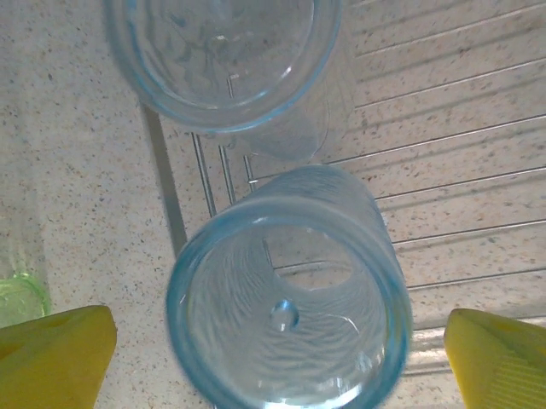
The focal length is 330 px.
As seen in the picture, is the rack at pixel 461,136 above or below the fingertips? above
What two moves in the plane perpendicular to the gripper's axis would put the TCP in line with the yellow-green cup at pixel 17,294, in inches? left by 9.1; down by 5.2
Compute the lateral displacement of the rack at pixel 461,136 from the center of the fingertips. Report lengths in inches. right by 4.8
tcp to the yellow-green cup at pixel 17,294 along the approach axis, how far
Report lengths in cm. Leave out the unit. 15.2
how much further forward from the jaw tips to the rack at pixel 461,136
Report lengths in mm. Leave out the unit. 152
